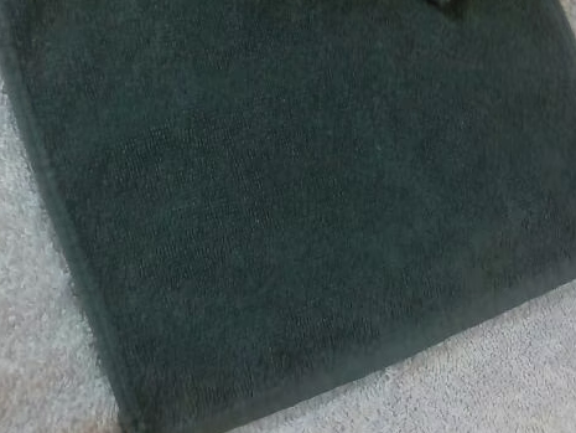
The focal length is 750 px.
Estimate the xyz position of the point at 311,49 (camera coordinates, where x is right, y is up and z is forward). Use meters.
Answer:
(0.012, 0.085, 0.387)

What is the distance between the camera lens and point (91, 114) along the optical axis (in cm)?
34.9

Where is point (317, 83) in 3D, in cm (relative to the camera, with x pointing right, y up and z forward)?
(1.5, 6.7, 38.4)

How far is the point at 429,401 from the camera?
14.61 inches

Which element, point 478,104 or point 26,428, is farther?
point 478,104

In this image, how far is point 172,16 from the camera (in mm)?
370

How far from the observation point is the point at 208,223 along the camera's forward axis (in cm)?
35.2

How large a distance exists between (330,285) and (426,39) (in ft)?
0.483

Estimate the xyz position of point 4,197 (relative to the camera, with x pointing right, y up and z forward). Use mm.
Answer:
(-121, 8, 335)

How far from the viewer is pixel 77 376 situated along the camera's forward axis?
32.9 cm

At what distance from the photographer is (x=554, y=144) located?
1.376ft

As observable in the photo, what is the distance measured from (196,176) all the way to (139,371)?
0.091 meters

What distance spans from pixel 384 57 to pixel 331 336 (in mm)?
150

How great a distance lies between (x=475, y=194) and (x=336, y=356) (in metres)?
0.117

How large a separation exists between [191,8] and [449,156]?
150 mm

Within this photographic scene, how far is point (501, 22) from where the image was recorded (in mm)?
424

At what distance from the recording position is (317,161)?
37.4 cm

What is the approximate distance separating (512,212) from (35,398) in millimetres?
252

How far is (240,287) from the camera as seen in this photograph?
0.350 m
